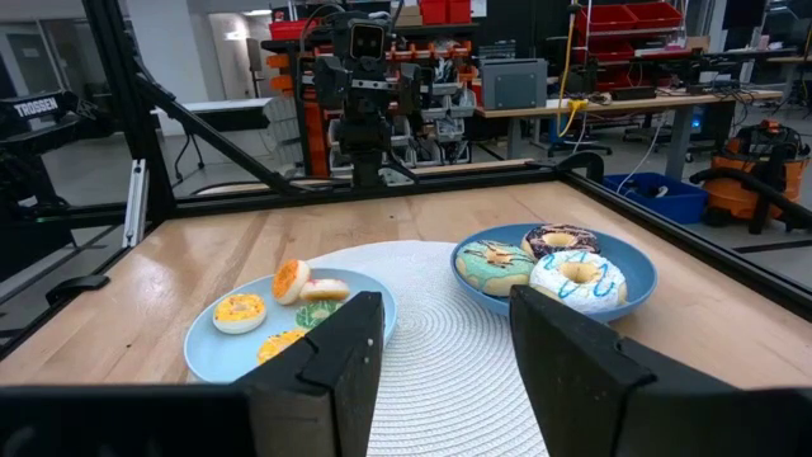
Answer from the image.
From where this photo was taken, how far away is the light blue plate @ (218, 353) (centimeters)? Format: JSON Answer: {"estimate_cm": 35.2}
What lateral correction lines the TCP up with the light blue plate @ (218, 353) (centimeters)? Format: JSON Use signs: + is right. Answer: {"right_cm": -17.4}
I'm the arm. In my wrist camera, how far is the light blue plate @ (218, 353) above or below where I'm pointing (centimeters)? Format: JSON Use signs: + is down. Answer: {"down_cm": 16.7}
